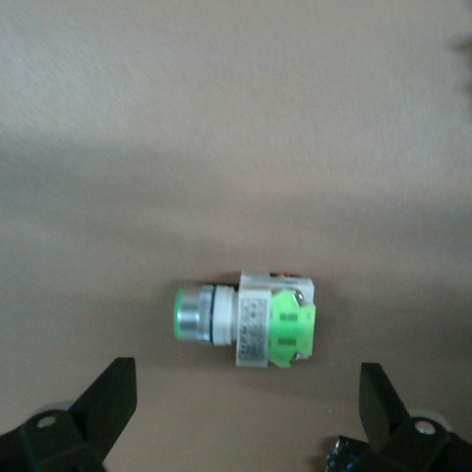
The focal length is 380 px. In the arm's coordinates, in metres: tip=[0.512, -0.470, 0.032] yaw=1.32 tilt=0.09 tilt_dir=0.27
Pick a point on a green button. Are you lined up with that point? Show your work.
Green button: at (245, 319)
Where the gripper would land: (249, 347)
Gap right in the picture ~ 0.000 m
Gap up in the picture ~ 0.027 m
Picture right, in the arm's axes = (cos(yaw), sin(yaw)) = (cos(1.32), sin(1.32)) = (0.248, 0.969)
Picture up, in the arm's axes = (-sin(yaw), cos(yaw)) = (-0.969, 0.248)
Move = gap right * picture right + gap up * picture up = 0.000 * (0.248, 0.969) + 0.027 * (-0.969, 0.248) = (-0.026, 0.007) m
New position = tip + move = (0.512, -0.470) + (-0.026, 0.007) = (0.486, -0.463) m
Length of the move = sqrt((-0.026)**2 + 0.007**2) = 0.027 m
Lined up (within 0.02 m)? 0.027 >= 0.02, so no
